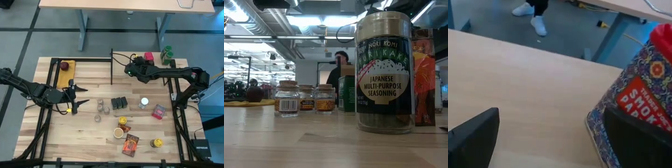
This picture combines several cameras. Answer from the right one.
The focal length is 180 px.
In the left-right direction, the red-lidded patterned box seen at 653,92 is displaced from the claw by 0.04 meters right.
